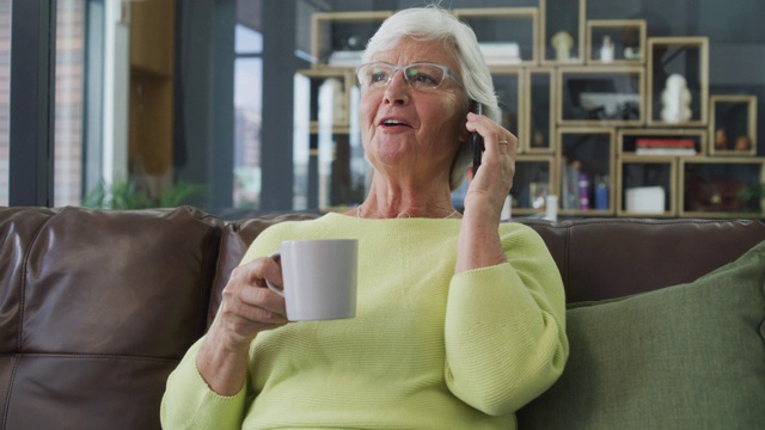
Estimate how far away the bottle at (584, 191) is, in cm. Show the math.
Edge pixels: (584, 172), (583, 209)
Actual size ≈ 17.6 cm
Apparent size = √((584 - 583)² + (209 - 172)²) = 37 px
Focal length ≈ 980 px
Depth = focal length · actual size / apparent size = 980 · 17.6 / 37 = 466.2 cm
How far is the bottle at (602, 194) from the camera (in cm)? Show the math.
Edge pixels: (601, 175), (601, 210)
Actual size ≈ 16.5 cm
Apparent size = 210 - 175 = 35 px
Depth = focal length · actual size / apparent size = 980 · 16.5 / 35 = 462.0 cm
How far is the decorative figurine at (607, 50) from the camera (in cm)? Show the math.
Edge pixels: (607, 34), (606, 62)
Actual size ≈ 13.1 cm
Apparent size = √((607 - 606)² + (62 - 34)²) = 28 px
Depth = focal length · actual size / apparent size = 980 · 13.1 / 28 = 458.5 cm
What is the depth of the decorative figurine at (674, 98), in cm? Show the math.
Edge pixels: (676, 73), (676, 123)
Actual size ≈ 23.6 cm
Apparent size = 123 - 73 = 50 px
Depth = focal length · actual size / apparent size = 980 · 23.6 / 50 = 462.6 cm
